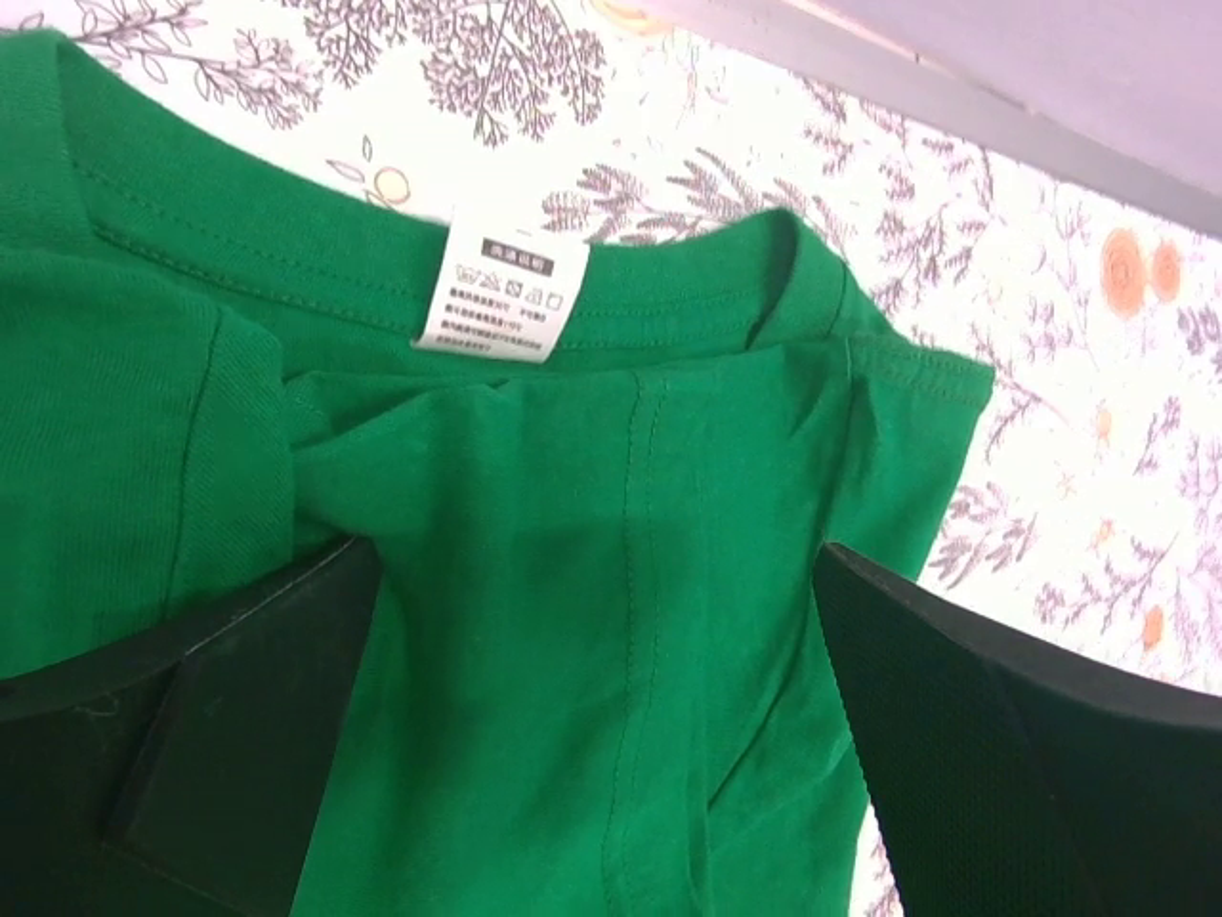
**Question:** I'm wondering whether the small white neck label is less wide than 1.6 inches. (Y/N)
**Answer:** Y

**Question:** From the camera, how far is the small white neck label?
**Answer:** 6.1 inches

